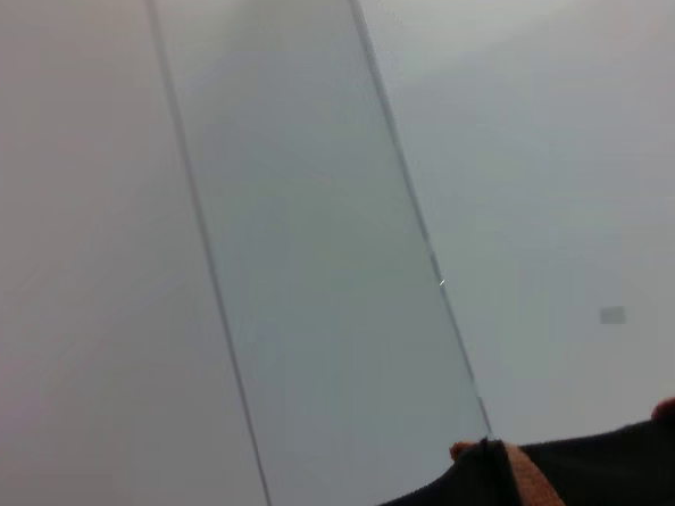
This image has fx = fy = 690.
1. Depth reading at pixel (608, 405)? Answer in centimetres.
Close to 86.6 cm.
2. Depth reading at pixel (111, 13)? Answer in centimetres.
Close to 62.8 cm.
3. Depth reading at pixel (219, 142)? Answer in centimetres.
Close to 69.2 cm.
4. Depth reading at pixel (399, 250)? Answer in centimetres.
Close to 89.4 cm.
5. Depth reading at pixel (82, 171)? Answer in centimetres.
Close to 54.3 cm.
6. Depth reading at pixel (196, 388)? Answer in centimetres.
Close to 55.7 cm.
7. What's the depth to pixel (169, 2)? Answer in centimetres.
It's about 70.6 cm away.
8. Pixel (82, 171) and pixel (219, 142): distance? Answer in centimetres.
Looks like 17.7 cm.
